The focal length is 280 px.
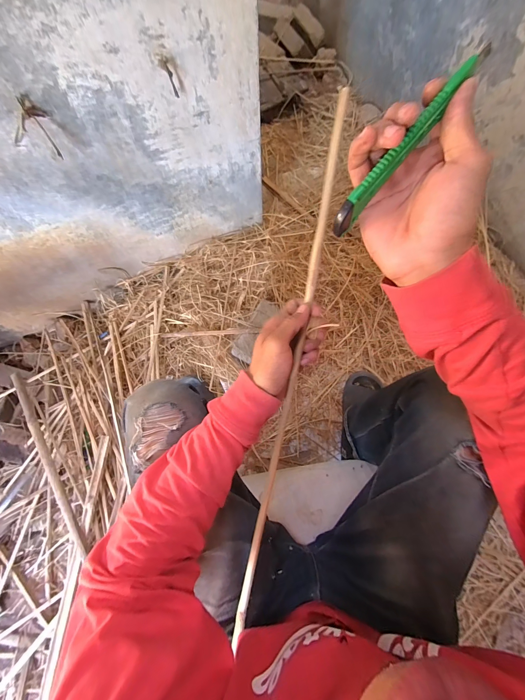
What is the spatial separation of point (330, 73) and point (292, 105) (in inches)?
11.99

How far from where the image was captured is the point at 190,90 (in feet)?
1.806

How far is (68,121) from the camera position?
504mm

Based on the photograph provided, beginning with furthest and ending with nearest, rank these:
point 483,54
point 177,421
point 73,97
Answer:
point 73,97 > point 177,421 > point 483,54

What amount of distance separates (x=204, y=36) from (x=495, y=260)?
1027 millimetres

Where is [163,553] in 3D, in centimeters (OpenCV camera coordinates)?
(-10.3, 21.2, 28.8)

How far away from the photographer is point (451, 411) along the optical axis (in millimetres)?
333

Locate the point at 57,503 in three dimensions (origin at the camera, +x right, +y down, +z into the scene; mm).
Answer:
(-566, 425, 766)

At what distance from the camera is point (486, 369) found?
0.249 meters

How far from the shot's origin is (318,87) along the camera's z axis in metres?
1.304

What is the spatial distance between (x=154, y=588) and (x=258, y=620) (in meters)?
0.198

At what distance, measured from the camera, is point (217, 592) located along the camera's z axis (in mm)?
369

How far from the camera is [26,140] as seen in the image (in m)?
0.500

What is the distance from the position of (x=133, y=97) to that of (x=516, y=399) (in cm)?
74.8

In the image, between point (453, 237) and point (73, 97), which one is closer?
point (453, 237)

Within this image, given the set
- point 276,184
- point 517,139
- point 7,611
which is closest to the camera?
point 7,611

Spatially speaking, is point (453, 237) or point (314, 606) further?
point (314, 606)

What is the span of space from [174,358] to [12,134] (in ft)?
1.981

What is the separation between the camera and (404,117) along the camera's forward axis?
195 mm

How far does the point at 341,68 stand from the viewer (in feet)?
4.060

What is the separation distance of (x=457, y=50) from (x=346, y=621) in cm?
145.8

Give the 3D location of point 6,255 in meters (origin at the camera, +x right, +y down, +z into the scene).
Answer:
(-0.607, -0.225, 0.657)
